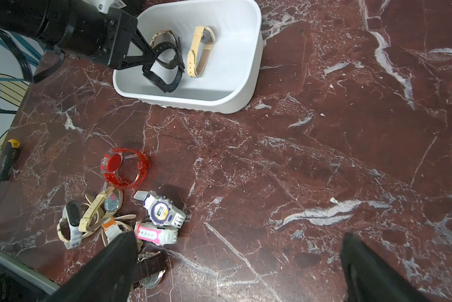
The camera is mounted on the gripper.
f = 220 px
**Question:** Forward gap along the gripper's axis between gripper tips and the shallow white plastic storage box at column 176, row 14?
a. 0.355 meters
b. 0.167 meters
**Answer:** a.

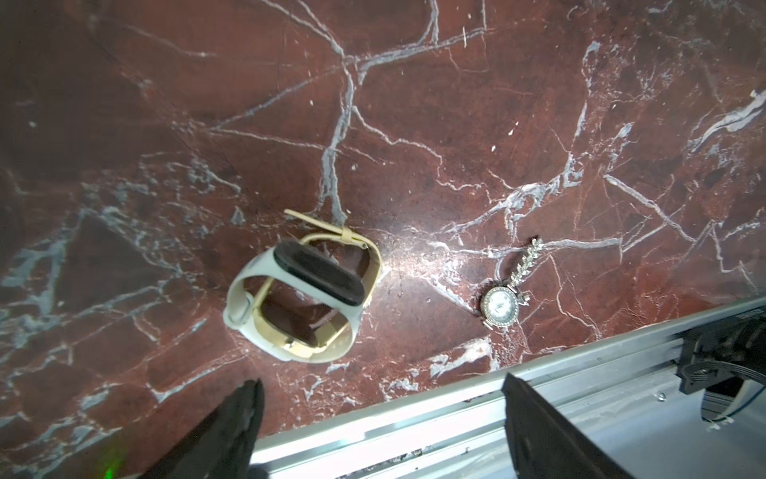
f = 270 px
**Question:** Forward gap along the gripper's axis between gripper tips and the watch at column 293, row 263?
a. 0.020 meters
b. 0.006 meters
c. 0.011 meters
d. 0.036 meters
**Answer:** d.

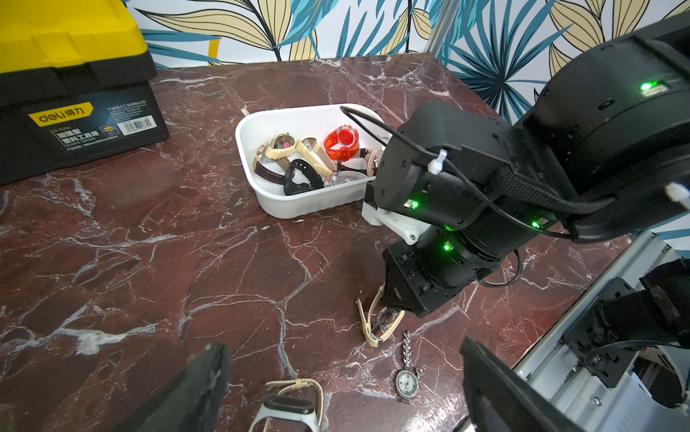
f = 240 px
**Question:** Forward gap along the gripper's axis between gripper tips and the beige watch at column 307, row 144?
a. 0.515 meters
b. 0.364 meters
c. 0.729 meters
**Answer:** b.

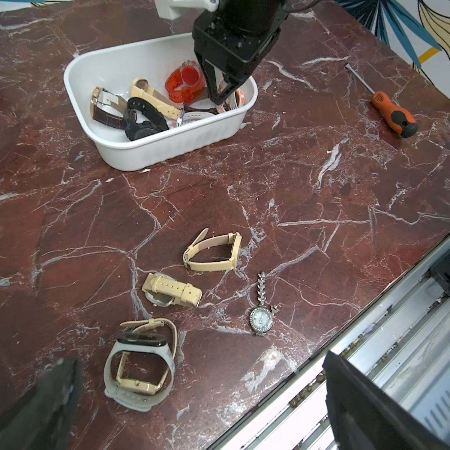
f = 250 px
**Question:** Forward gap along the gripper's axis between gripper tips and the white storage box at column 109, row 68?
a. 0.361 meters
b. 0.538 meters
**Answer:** a.

